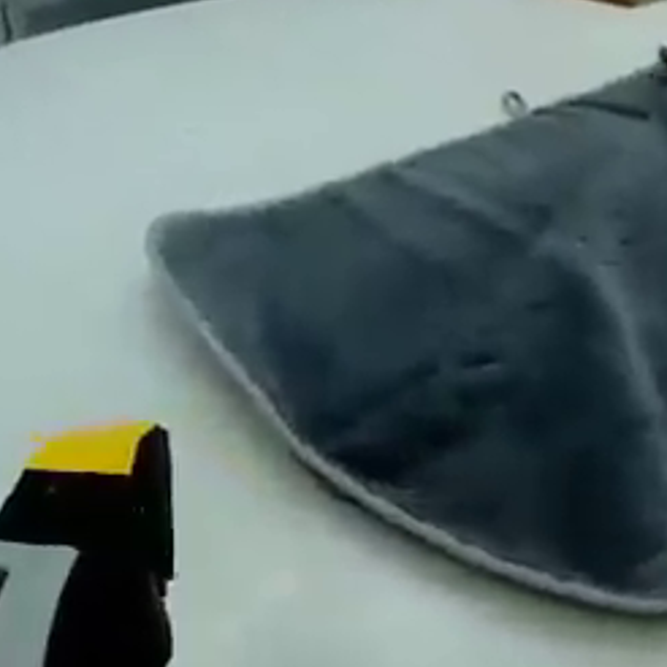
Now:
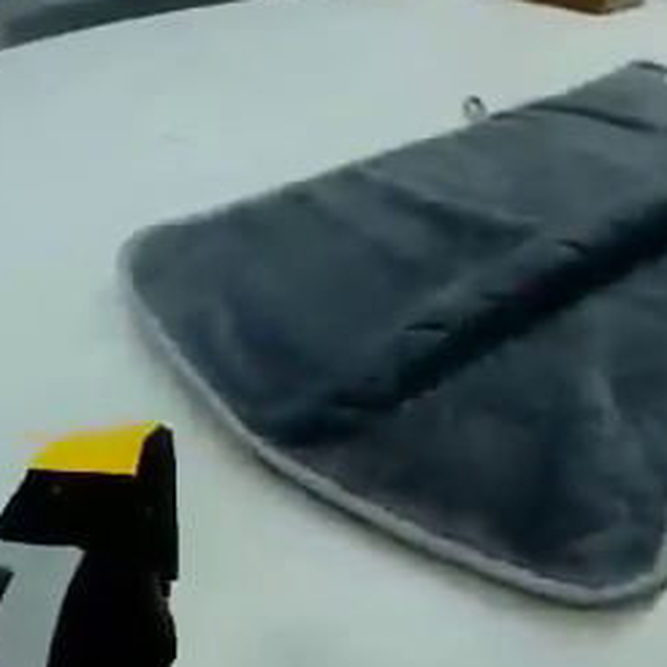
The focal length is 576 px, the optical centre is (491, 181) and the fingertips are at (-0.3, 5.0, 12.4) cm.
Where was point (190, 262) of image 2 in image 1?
[216, 261]
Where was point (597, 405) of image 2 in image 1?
[647, 414]
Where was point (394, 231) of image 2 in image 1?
[433, 232]
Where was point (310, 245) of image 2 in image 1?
[346, 245]
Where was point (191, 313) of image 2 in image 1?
[224, 313]
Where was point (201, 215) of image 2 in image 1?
[228, 211]
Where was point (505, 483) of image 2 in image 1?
[559, 497]
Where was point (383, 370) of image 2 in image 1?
[428, 378]
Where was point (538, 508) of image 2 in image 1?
[594, 521]
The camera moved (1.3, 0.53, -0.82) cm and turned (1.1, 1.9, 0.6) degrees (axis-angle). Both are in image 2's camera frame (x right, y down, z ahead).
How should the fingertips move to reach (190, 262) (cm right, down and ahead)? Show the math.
Same point in image 1: (216, 261)
Lens distortion: too large to triangulate
Depth ≈ 28.3 cm
Right of the camera ≈ -16.5 cm
Down from the camera ≈ 4.4 cm
From the fingertips = (right, down, depth) − fingertips = (-16.5, 4.4, 28.3) − (-0.3, 5.0, 12.4) = (-16.2, -0.6, 15.9) cm
Would the fingertips close on that exact spot? no
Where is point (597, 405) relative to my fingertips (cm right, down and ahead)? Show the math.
Same point in image 1: (647, 414)
Lens distortion: too large to triangulate
Depth ≈ 23.2 cm
Right of the camera ≈ 4.6 cm
Down from the camera ≈ 9.6 cm
From the fingertips = (right, down, depth) − fingertips = (4.6, 9.6, 23.2) − (-0.3, 5.0, 12.4) = (4.9, 4.6, 10.8) cm
Would the fingertips close on that exact spot? no
